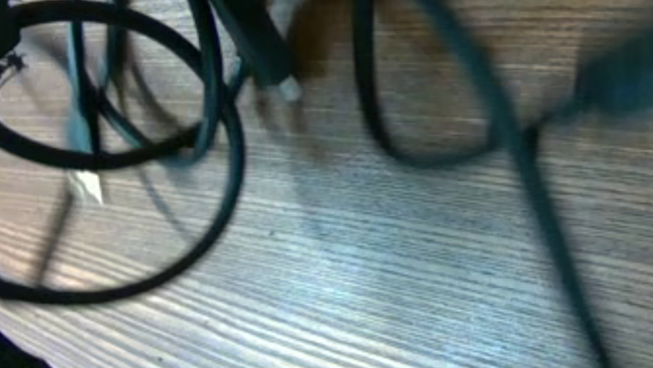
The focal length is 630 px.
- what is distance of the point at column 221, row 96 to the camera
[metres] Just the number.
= 0.208
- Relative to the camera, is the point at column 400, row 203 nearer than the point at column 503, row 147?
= no
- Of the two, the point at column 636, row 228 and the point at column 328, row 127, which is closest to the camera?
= point at column 636, row 228
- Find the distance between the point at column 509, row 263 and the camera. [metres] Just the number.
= 0.173
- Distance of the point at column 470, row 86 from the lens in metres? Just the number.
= 0.164
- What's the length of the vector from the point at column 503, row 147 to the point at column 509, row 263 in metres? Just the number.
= 0.034
